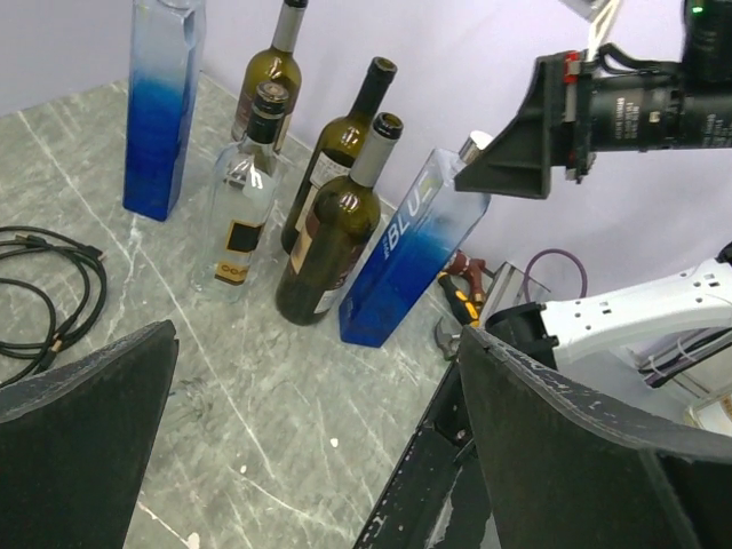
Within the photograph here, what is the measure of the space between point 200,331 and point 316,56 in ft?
1.730

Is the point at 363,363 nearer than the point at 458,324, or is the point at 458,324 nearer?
the point at 363,363

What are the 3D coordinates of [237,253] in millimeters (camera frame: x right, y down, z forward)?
(-144, -24, 543)

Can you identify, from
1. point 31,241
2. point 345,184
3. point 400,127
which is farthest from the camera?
point 31,241

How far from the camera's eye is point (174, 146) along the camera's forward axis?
562mm

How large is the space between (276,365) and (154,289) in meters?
0.173

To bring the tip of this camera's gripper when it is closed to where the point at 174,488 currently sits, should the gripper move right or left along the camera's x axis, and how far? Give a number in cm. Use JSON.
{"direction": "left", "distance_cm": 16.6}

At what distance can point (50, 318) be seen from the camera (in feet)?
1.612

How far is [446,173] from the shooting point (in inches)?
18.33

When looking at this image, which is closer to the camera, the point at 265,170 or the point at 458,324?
the point at 265,170

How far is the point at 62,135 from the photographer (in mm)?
675

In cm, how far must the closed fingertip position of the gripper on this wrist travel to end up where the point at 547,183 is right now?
28.7

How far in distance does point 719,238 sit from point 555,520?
0.783 meters

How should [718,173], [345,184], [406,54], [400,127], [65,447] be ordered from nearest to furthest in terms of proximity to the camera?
[65,447], [400,127], [345,184], [718,173], [406,54]

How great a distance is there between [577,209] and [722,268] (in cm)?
27.6

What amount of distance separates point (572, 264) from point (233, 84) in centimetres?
70.8

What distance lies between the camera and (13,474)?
0.071 meters

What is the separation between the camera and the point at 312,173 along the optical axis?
1.993ft

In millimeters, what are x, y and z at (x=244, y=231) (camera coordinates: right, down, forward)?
(-129, -45, 516)

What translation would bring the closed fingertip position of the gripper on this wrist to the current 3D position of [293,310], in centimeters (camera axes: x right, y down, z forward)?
(-7.6, 2.7, 46.4)

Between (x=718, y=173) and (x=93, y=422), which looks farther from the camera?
(x=718, y=173)

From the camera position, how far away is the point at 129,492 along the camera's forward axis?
114 millimetres

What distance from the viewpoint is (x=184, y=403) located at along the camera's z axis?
0.510 meters

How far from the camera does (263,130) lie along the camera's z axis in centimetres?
45.3

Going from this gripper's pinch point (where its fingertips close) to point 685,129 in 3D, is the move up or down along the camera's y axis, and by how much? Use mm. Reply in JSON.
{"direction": "up", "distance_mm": 120}

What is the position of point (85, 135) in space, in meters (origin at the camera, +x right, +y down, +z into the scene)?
(-0.409, -0.203, 0.693)

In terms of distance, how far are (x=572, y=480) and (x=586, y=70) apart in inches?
13.55
